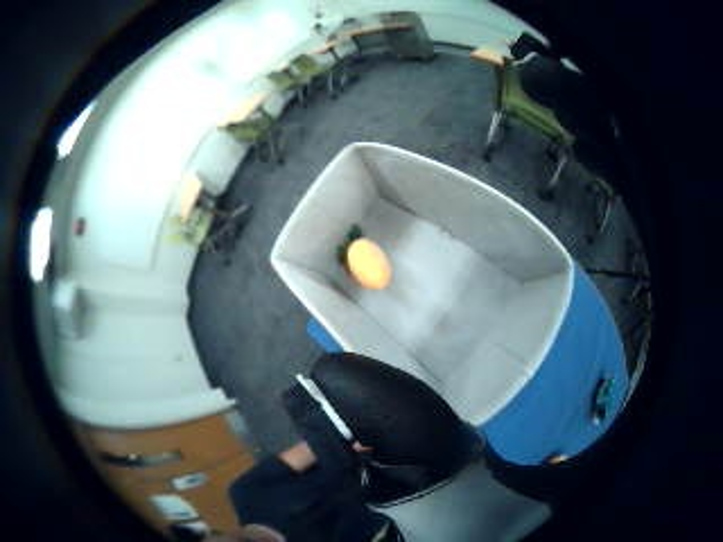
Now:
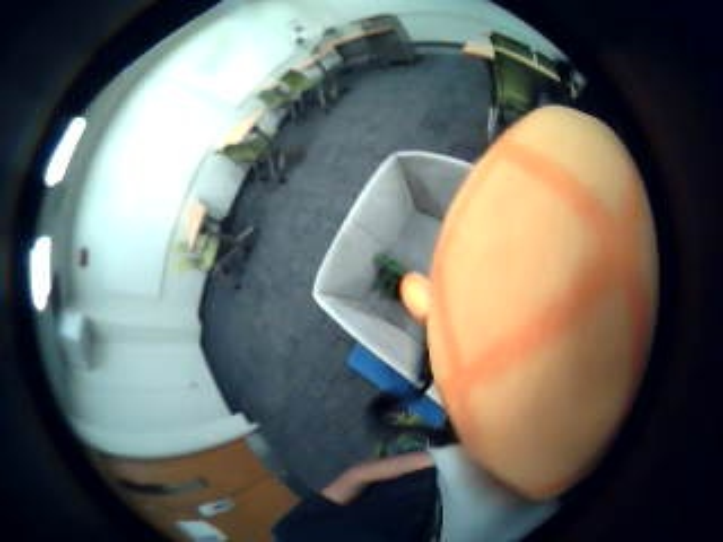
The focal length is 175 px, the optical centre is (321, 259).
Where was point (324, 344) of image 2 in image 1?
[309, 328]
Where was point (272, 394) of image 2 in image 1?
[252, 375]
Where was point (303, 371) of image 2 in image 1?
[286, 354]
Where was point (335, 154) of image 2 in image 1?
[340, 139]
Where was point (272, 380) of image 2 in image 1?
[253, 361]
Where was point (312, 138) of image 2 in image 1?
[318, 122]
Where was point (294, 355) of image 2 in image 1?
[278, 337]
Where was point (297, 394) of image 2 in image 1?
[277, 376]
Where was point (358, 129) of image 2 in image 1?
[365, 118]
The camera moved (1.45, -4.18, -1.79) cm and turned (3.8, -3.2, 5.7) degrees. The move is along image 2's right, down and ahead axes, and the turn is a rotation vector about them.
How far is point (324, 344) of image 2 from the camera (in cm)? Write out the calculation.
In image 1: (309, 328)
Lens distortion: small
With the camera's turn undone = (309, 328) rotated by (-3.8, 3.2, -5.7) degrees = (326, 342)
Parallax in x = 326 − 324 = 2 px, too small to triangulate
Depth ≈ 132.3 cm
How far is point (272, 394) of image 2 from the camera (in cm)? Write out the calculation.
In image 1: (252, 375)
Lens distortion: too large to triangulate
Depth ≈ 155.0 cm
